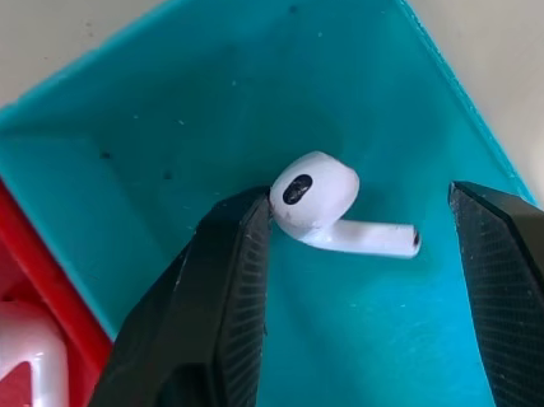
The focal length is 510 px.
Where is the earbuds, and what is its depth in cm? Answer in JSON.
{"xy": [317, 200], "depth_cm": 9.4}
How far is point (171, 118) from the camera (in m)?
0.106
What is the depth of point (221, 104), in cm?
10.7
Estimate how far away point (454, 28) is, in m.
0.112
